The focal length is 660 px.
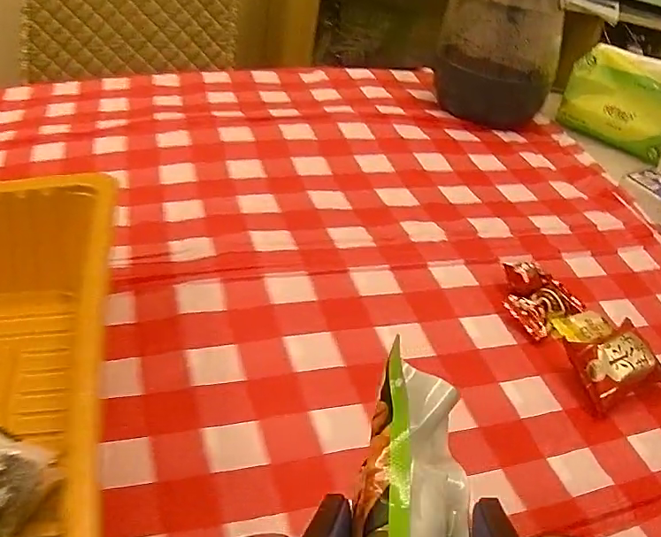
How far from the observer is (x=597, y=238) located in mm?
505

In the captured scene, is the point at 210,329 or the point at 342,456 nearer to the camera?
the point at 342,456

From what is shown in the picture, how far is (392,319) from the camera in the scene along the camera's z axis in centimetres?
39.8

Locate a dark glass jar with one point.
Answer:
[499, 57]

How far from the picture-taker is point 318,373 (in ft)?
1.168

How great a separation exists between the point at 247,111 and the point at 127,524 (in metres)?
0.462

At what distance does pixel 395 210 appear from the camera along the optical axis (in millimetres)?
508

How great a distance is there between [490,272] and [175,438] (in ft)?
0.809

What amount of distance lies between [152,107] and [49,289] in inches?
11.99

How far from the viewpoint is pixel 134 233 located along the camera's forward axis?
0.447m

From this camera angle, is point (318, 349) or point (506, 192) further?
point (506, 192)

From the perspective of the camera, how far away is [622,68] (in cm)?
67.3

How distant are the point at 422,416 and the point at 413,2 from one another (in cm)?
152.3

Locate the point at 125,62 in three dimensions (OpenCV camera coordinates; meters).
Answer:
(-0.408, -0.409, 1.213)

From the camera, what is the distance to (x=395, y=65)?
5.113 ft

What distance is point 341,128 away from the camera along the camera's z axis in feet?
2.006

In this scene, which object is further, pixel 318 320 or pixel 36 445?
pixel 318 320

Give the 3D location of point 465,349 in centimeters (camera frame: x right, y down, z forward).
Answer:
(8.0, 4.7, 38.4)

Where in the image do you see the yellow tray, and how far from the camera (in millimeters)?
(92, 287), 295 millimeters
